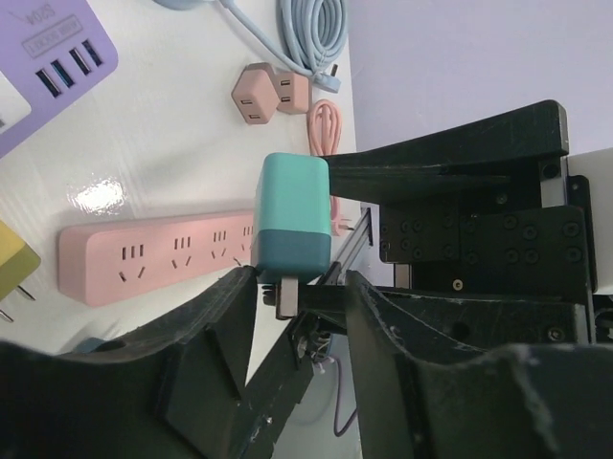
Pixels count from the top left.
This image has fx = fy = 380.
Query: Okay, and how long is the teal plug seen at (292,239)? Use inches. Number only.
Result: 2.4
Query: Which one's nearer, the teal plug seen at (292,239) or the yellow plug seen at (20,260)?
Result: teal plug
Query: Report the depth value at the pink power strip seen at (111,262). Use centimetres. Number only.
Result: 21.5
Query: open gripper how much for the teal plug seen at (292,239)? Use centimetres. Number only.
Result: 2.8
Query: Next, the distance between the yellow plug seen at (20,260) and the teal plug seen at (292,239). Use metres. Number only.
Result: 0.135
